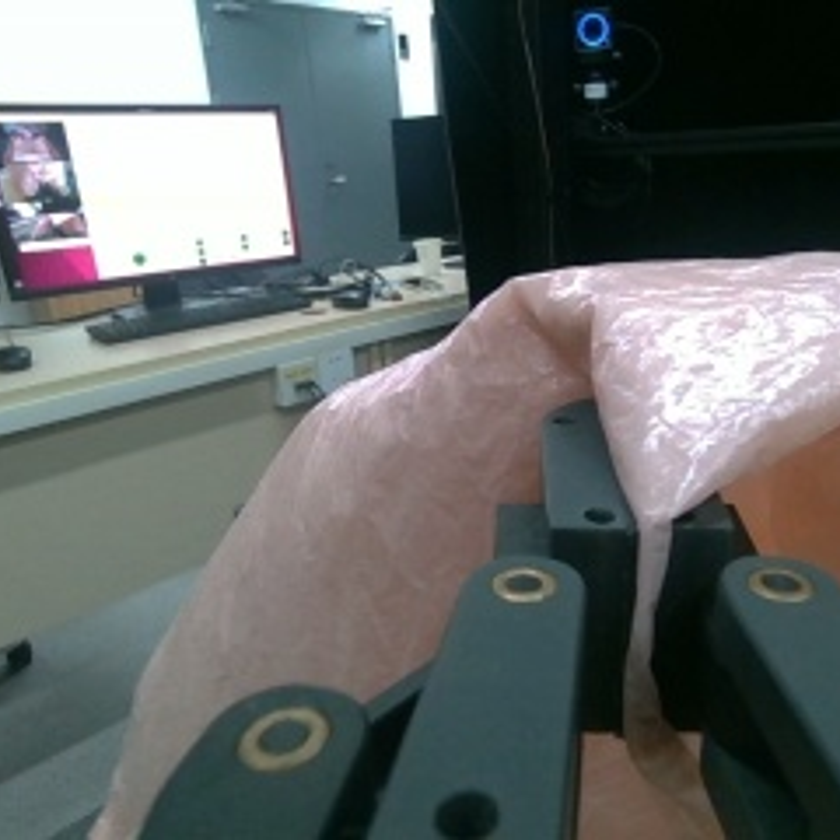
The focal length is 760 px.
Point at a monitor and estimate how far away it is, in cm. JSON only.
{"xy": [134, 194], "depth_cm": 153.0}
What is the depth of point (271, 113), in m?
1.685
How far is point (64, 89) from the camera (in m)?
3.934
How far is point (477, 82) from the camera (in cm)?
134.1
